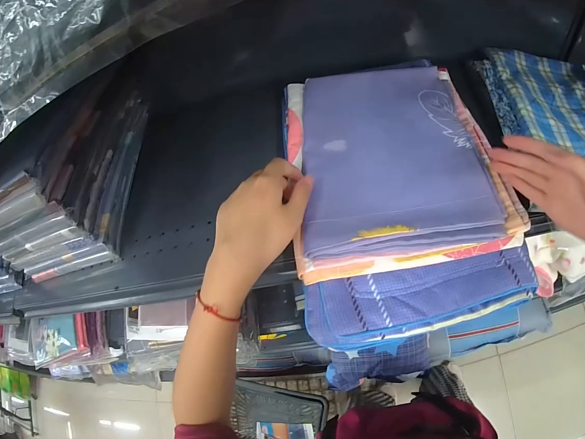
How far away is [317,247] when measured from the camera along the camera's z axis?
30.0 cm

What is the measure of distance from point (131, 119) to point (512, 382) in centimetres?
165.8

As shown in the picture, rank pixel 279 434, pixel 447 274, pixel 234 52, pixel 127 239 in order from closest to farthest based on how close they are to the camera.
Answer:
pixel 447 274 < pixel 127 239 < pixel 234 52 < pixel 279 434

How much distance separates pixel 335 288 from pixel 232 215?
0.389 ft

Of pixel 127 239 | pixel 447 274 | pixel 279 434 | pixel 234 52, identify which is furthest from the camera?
pixel 279 434

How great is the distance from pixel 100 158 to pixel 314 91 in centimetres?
31.9

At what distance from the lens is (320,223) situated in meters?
0.316

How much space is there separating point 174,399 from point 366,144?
36.3 cm

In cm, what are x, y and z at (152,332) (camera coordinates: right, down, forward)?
(-27.3, 20.1, 53.1)

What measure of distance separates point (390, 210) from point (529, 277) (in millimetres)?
157

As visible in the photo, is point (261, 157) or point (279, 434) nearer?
point (261, 157)

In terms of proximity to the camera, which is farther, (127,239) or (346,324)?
(127,239)

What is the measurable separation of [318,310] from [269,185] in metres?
0.124

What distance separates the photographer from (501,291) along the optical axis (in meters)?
0.244

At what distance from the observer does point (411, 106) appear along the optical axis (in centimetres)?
36.7

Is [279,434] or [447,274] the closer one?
[447,274]

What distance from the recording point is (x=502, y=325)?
0.892 m

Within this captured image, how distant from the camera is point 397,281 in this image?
28.5 cm

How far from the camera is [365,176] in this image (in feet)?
1.098

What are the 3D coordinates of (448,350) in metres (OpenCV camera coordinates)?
(0.526, 0.456, 0.931)

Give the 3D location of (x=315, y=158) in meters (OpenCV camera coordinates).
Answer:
(0.026, -0.070, 0.364)

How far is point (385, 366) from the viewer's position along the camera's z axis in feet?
2.426

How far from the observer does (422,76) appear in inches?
15.24
